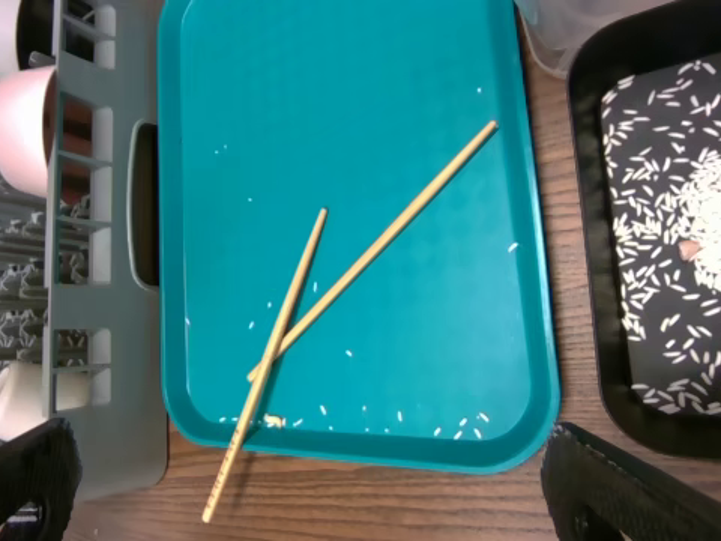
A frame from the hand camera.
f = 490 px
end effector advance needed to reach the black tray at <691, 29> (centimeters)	16.5
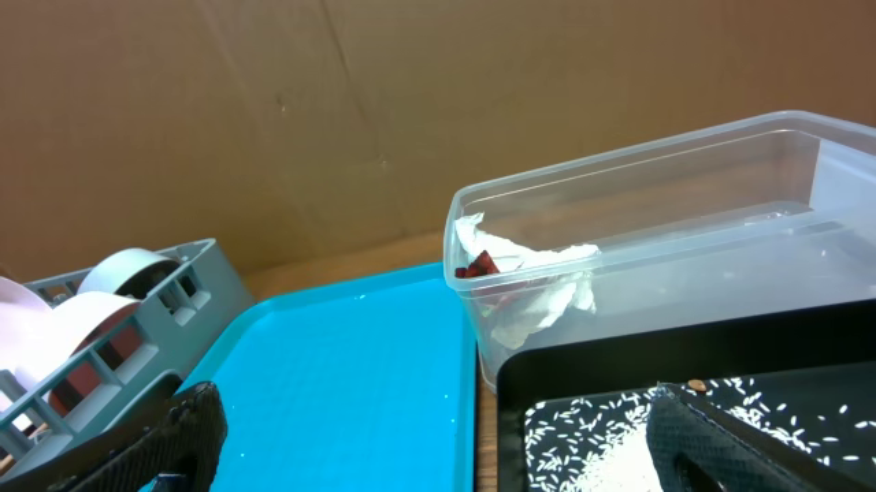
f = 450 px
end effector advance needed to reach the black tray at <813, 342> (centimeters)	15.1
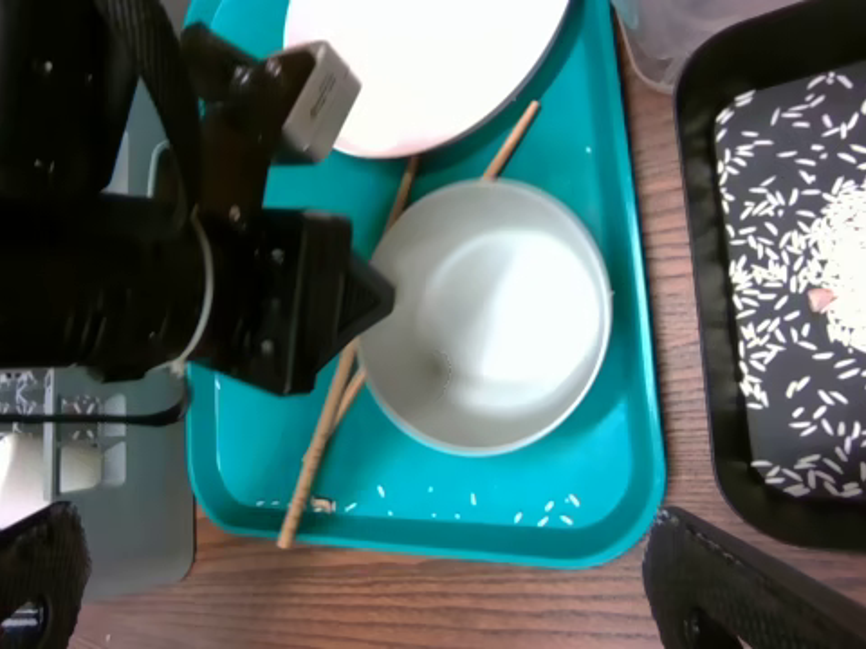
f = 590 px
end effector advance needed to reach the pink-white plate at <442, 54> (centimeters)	28.7
